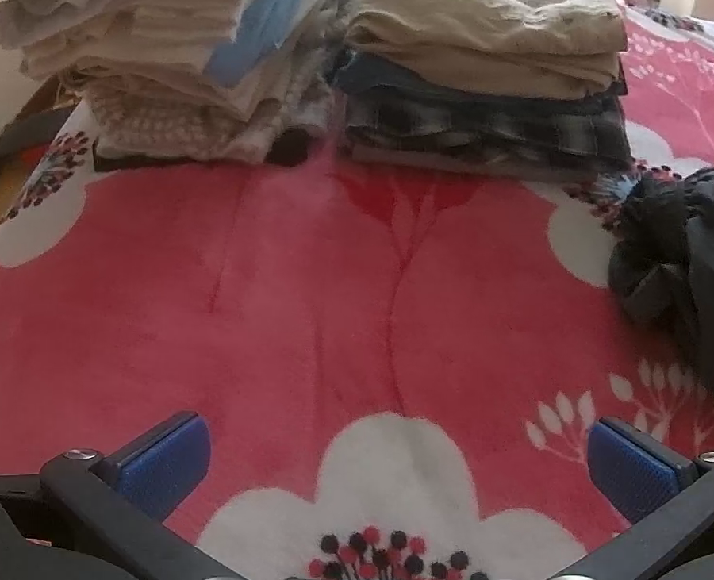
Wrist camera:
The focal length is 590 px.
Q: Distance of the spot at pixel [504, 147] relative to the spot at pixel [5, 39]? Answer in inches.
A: 15.8 in
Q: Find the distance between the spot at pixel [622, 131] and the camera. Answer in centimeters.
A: 47.0 cm
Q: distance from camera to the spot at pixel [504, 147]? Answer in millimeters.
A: 470 mm
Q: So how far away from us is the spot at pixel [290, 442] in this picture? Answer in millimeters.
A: 334 mm
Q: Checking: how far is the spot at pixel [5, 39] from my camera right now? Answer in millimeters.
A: 344 mm
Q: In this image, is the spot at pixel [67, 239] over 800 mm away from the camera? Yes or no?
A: no
